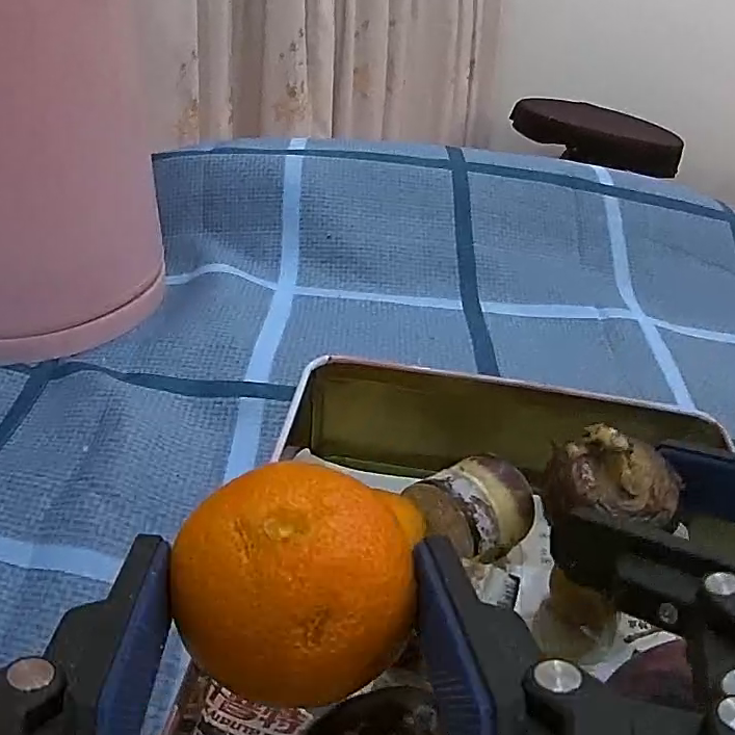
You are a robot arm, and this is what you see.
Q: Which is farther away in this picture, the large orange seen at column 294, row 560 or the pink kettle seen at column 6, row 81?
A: The pink kettle lies farther out.
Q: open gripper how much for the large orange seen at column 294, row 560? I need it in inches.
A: Roughly 1.7 in.
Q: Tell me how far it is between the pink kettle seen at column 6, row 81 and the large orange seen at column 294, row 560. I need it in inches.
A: About 9.0 in apart.
